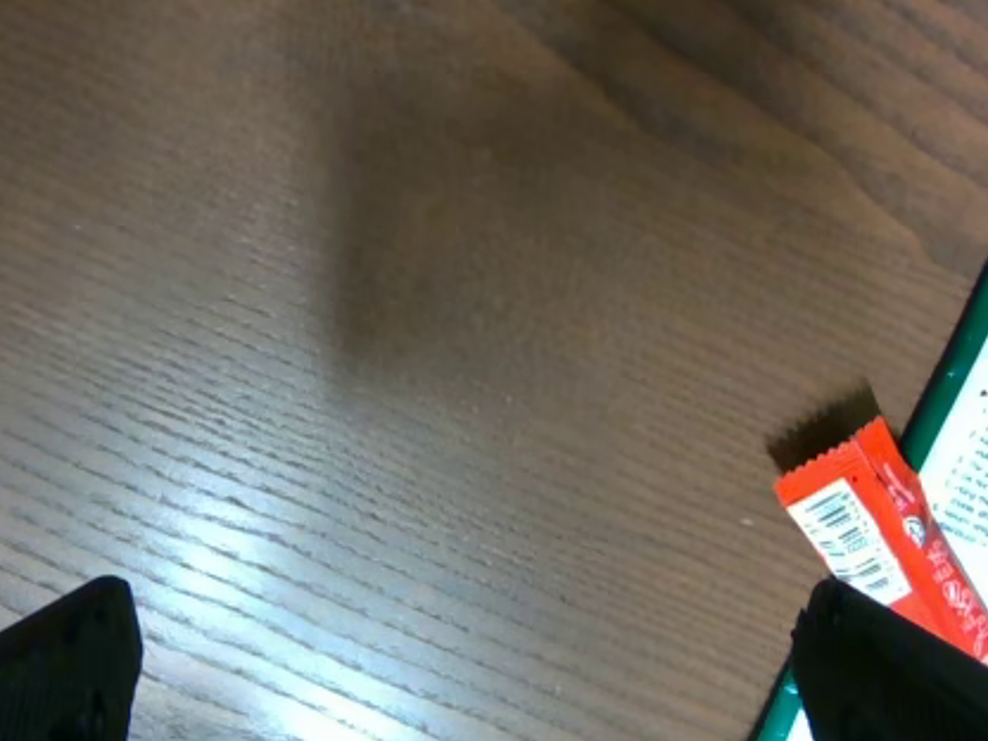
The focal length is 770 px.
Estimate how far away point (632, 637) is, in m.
0.21
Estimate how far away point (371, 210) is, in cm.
19.2
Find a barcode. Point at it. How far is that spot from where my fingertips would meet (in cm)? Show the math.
Where the fingertips would meet: at (454, 623), depth: about 9.5 cm
Barcode: at (832, 518), depth: about 19.1 cm
Ahead = object depth - fingertip depth = 19.1 - 9.5 = 9.6 cm
Right of the fingertips: about 9.3 cm
Down from the fingertips: about 0.8 cm
Total distance = sqrt(ahead^2 + right^2 + down^2) = sqrt(9.6^2 + 9.3^2 + 0.8^2) = 13.4 cm
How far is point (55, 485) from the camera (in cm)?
19.4
